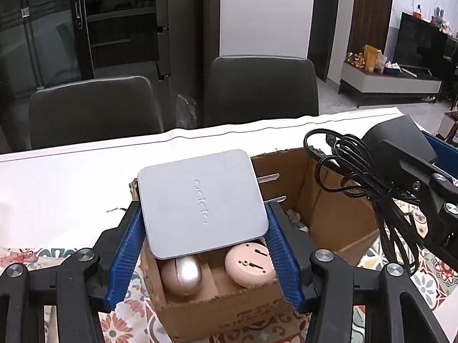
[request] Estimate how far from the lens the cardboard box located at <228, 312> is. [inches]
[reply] 7.0 in
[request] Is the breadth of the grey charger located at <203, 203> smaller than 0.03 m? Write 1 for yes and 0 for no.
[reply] 0
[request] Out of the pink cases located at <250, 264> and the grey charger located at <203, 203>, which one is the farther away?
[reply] the pink cases
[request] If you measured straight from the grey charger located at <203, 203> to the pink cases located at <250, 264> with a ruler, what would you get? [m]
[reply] 0.224 m
